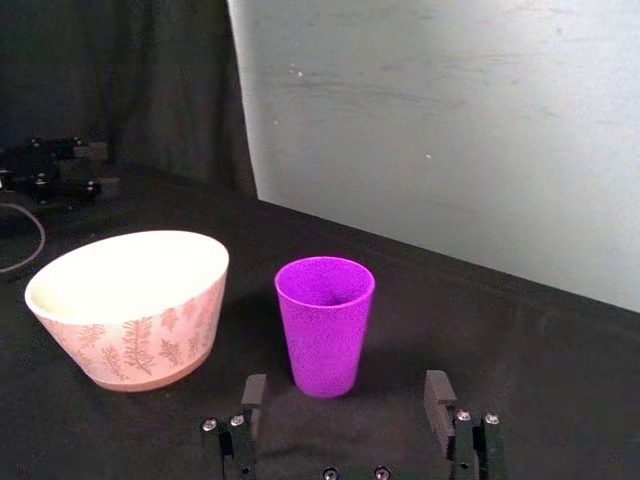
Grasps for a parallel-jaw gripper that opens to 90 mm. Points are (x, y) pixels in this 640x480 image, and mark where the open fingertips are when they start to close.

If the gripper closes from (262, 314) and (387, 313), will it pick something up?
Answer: Yes

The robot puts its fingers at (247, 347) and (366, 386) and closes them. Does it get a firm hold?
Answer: No

